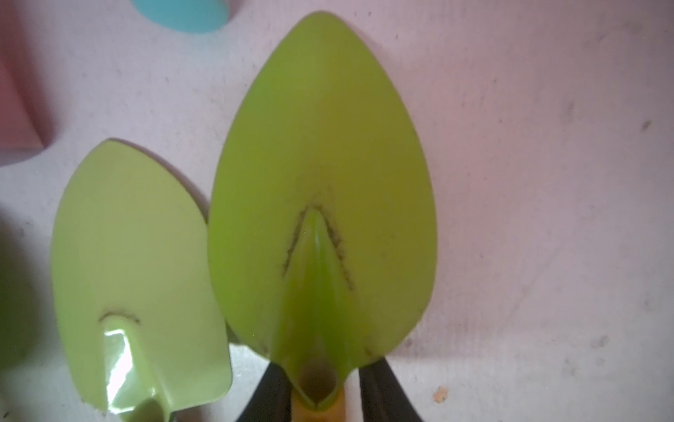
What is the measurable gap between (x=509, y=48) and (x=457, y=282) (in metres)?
0.08

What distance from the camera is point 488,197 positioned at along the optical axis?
85mm

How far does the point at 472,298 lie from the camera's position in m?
0.09

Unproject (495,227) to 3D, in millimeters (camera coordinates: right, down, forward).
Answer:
(63, 6, 87)

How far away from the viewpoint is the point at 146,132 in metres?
0.09

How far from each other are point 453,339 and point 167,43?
148mm

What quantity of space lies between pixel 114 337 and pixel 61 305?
27 mm

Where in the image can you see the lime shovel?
[321,176]

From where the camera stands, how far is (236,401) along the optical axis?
0.11 metres

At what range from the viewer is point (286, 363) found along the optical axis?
7.1 cm

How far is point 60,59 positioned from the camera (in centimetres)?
8.3

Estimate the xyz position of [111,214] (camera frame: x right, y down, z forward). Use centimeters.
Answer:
(-8.2, 0.1, 9.0)

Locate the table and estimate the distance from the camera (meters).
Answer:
(547, 219), 0.086 meters

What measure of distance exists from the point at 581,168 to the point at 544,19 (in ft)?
0.16

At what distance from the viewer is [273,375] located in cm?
7.1

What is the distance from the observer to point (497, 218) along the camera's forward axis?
0.09 meters
